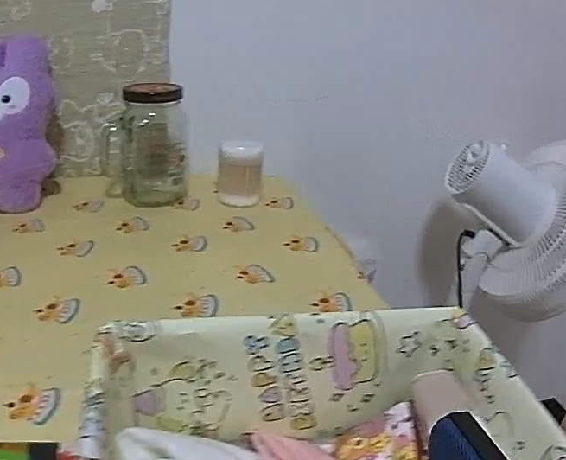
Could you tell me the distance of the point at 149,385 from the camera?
0.253 m

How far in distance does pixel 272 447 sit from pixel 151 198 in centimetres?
44.8

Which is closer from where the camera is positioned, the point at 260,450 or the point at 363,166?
the point at 260,450

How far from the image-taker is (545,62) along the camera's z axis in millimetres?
858

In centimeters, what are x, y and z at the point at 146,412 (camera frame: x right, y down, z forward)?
(-7.0, 9.5, 25.9)

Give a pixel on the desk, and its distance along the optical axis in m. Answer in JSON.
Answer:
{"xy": [39, 275], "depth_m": 0.466}

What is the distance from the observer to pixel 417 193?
0.892 meters

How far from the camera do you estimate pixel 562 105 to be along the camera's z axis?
0.907 m

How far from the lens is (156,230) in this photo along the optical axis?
0.579m

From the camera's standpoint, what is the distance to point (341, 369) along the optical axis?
10.91 inches

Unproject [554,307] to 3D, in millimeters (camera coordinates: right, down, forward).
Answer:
(394, 103, 691)

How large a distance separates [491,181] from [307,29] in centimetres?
33.1

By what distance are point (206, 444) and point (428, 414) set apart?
109mm

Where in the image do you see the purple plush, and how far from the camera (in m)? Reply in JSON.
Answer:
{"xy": [4, 128], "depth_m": 0.562}

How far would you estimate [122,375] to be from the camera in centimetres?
23.8

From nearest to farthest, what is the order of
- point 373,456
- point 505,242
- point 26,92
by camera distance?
point 373,456, point 26,92, point 505,242

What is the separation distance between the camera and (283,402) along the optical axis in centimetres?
27.5

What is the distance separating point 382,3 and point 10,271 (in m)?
0.625

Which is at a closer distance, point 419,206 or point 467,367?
point 467,367

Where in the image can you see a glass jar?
[155,145]

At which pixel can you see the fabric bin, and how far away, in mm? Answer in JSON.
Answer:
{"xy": [540, 431], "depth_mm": 208}
